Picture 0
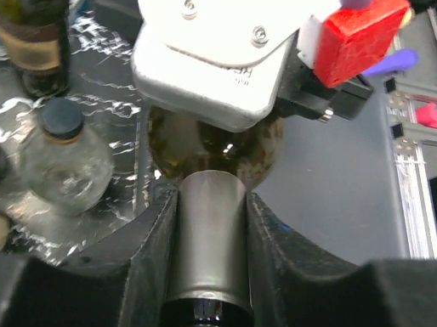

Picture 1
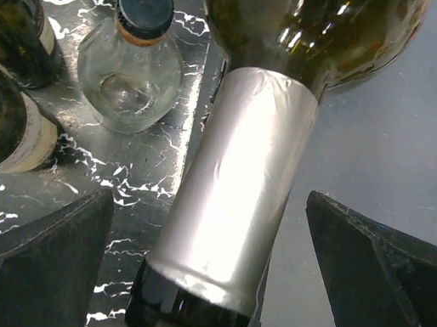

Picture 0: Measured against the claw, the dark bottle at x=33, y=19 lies left.
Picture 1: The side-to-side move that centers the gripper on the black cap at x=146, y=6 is 1.3 in left.
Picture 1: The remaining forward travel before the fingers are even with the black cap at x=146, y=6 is 3.1 in.
